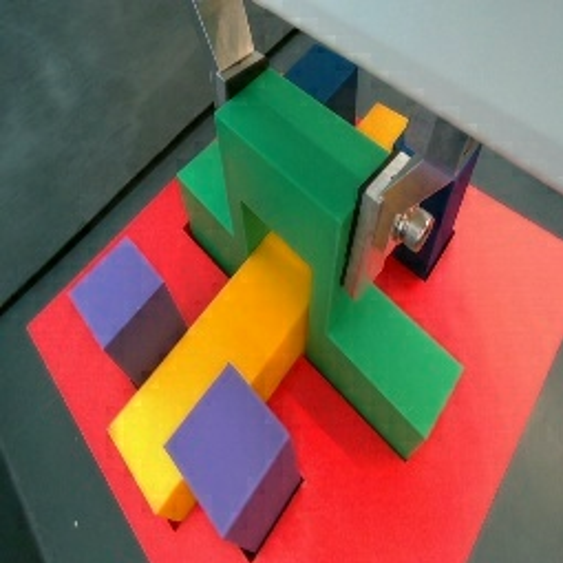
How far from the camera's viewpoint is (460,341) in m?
0.17

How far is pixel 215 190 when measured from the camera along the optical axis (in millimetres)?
198

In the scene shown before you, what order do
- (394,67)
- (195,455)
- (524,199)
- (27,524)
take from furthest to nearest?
(524,199) > (27,524) > (195,455) > (394,67)

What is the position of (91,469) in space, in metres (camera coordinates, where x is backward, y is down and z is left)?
(-0.220, 0.092, 0.123)

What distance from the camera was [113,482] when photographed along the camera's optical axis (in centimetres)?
16.1

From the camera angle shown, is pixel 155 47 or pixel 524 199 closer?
pixel 524 199

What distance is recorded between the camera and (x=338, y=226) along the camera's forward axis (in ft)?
0.37

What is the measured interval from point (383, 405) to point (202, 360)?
0.08 meters

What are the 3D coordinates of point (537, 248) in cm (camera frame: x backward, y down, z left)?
(-19.2, -1.4, -14.2)

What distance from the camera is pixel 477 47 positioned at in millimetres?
57

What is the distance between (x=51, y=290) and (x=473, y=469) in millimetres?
315

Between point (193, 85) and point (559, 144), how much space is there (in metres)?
0.35

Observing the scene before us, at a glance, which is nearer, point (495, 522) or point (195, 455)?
point (195, 455)

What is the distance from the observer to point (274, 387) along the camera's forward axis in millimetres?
173

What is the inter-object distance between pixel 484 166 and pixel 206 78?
0.885 ft

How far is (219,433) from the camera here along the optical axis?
113 millimetres

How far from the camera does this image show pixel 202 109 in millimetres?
354

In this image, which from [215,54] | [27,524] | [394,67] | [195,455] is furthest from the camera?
[27,524]

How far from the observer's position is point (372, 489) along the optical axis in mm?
152

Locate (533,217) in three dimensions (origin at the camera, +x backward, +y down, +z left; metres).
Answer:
(-0.266, -0.037, -0.193)

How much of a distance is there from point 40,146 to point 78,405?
0.20 meters

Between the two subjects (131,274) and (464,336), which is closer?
(131,274)

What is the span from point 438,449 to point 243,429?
9.6 centimetres
